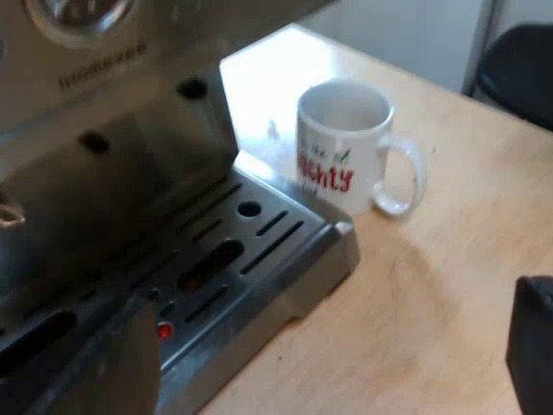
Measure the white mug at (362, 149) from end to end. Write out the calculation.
Actual size ≈ 11.2 cm
Edge pixels: (362, 84), (362, 213)
Apparent size = 213 − 84 = 129 px
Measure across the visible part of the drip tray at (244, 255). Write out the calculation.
Actual size ≈ 12.0 cm
Edge pixels: (129, 237), (234, 374)
Apparent size = √((234 − 129)² + (374 − 237)²) = 173 px
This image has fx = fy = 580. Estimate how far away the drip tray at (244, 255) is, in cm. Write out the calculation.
Distance = focal length × actual size / apparent size = 580 × 12.0 / 173 = 40.2 cm
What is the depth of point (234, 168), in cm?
47.0
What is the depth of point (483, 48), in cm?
139.3
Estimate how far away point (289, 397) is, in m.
0.387
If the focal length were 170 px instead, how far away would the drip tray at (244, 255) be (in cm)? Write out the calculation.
Distance = focal length × actual size / apparent size = 170 × 12.0 / 173 = 11.8 cm
